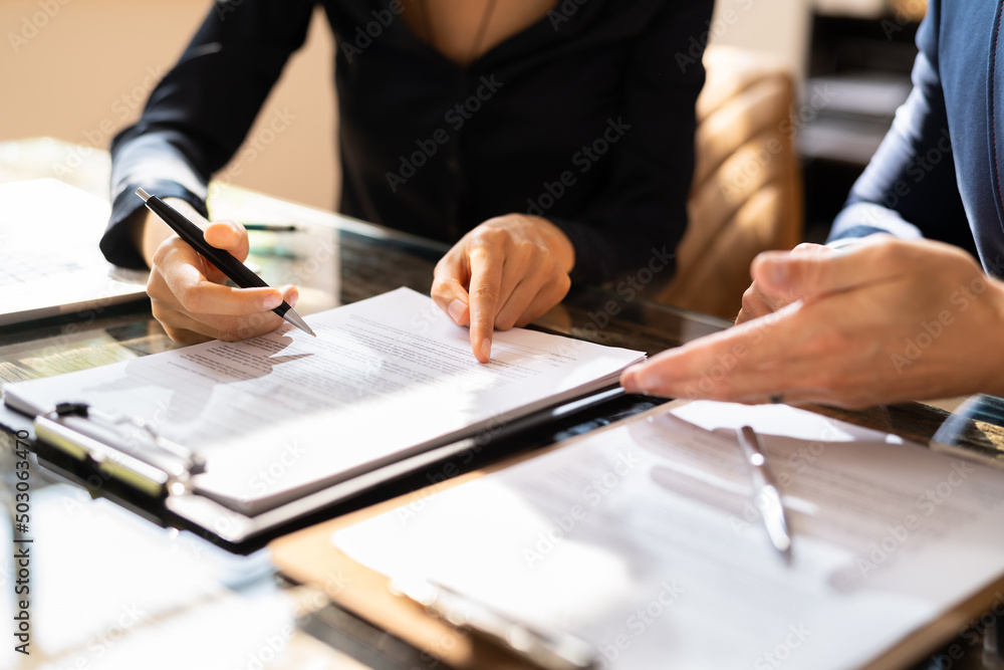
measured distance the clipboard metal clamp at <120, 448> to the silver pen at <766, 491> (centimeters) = 34
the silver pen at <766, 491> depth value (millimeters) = 699
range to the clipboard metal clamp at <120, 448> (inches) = 29
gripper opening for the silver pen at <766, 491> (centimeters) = 1
